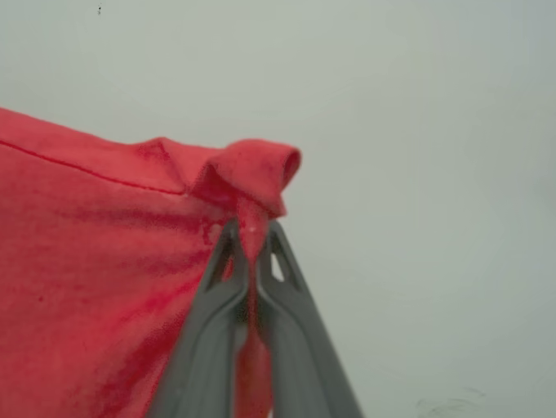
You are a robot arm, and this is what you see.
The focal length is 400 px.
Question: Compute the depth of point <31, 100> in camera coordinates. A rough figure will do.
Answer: around 54 cm

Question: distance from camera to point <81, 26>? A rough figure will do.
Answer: around 52 cm

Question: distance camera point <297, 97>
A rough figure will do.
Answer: around 52 cm

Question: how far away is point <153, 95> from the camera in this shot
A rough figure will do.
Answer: around 53 cm

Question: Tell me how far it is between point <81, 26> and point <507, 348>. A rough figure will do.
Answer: around 74 cm

